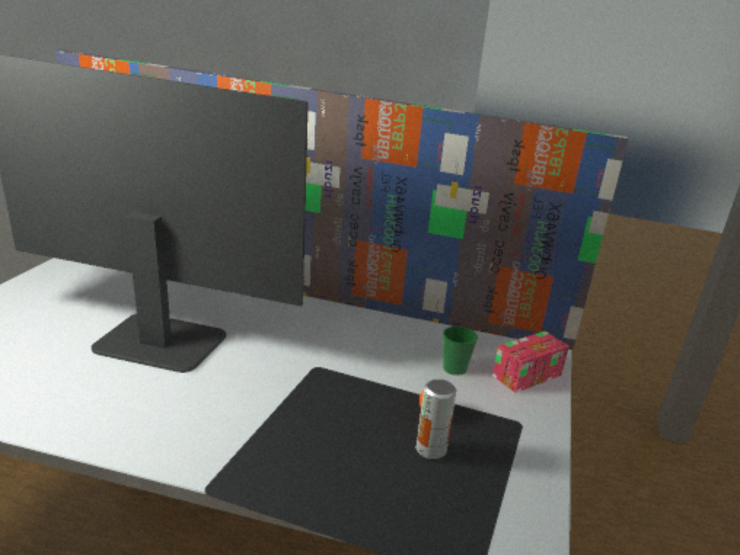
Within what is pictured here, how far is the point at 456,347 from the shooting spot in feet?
4.12

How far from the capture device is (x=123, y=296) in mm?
1500

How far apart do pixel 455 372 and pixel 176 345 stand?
0.57m

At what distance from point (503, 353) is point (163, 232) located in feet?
2.28

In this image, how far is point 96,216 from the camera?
4.074ft

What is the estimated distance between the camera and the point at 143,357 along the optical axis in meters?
1.26

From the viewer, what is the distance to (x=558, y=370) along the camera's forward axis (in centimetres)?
130.3

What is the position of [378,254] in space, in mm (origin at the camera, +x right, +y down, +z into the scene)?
(21, -55, 1532)

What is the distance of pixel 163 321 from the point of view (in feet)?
4.17

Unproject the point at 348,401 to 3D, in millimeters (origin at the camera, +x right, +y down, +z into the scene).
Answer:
(-39, 235, 1188)

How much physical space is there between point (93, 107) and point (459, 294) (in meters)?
0.85

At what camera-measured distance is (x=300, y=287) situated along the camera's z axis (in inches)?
46.60

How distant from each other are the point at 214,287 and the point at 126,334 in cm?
24.5

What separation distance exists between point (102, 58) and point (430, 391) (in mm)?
1122

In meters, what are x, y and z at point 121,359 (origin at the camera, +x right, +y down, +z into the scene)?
(-0.479, 0.160, 1.261)

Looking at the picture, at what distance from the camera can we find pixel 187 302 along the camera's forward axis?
1.50m

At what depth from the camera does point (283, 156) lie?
109.1cm
